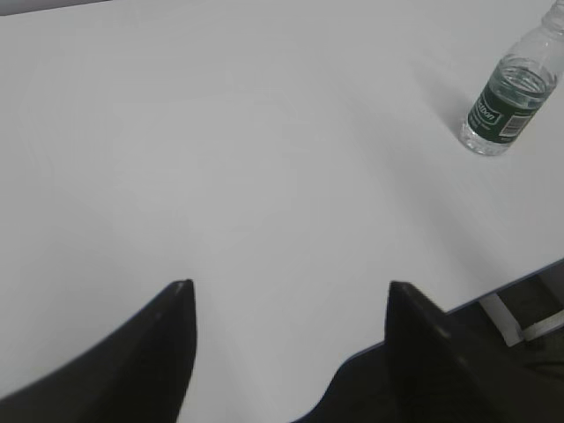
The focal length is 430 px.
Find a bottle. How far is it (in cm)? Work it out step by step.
Position in the image: (506, 110)
Endpoints: (499, 62), (547, 99)
Size in pixels = √((547 − 499)² + (99 − 62)²) = 61 px
Actual size ≈ 5.9 cm
Depth = focal length × actual size / size in pixels = 430 × 5.9 / 61 = 41.6 cm
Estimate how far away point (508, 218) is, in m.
0.461
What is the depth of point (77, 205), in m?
0.419
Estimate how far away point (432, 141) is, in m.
0.522
